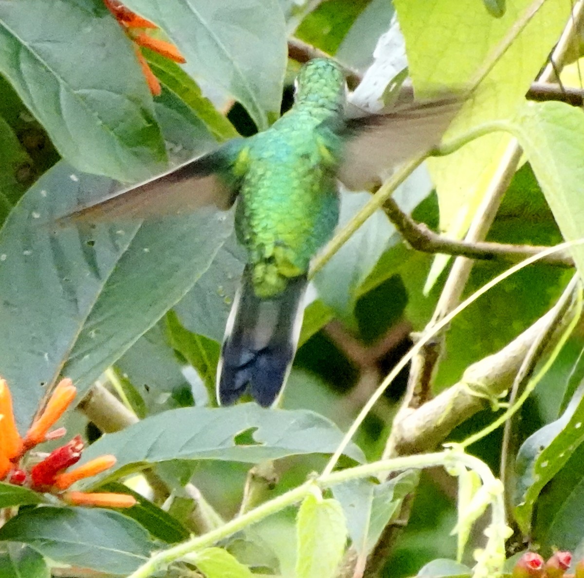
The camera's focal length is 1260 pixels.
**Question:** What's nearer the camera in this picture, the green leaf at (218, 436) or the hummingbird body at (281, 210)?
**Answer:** the green leaf

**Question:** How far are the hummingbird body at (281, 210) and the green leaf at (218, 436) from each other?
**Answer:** 3.0 inches

